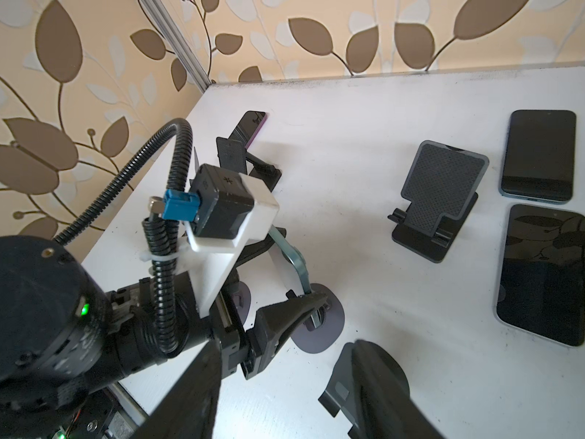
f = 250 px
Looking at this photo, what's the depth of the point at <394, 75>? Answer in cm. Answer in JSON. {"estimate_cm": 54.7}
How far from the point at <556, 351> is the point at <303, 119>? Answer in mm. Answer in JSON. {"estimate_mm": 511}
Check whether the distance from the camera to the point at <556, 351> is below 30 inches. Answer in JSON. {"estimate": true}
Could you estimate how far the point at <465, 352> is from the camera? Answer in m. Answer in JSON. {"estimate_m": 0.286}
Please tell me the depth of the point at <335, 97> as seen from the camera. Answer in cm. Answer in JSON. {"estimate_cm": 55.8}
